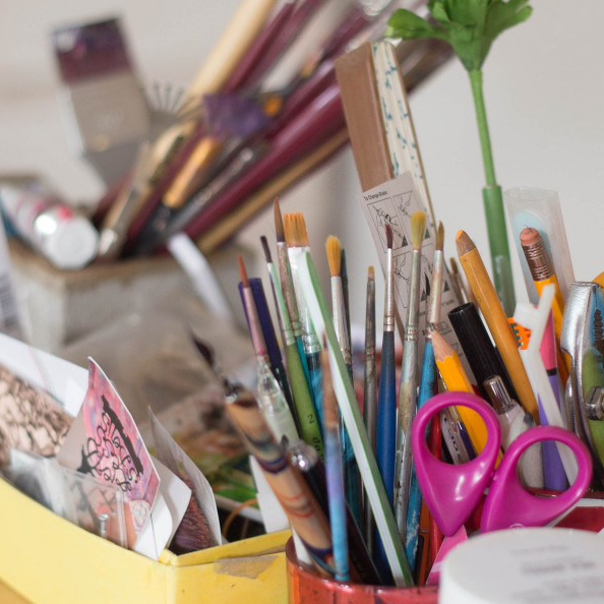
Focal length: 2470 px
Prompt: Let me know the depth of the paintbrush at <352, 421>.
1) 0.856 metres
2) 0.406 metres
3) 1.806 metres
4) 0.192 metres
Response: 1

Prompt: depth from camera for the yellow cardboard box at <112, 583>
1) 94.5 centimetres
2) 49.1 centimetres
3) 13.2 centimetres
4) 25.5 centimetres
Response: 1

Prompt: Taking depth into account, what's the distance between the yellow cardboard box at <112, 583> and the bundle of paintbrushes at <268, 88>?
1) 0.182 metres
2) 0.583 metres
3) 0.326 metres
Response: 3

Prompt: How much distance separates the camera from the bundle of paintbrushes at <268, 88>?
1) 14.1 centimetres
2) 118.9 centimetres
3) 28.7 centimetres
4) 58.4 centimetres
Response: 2

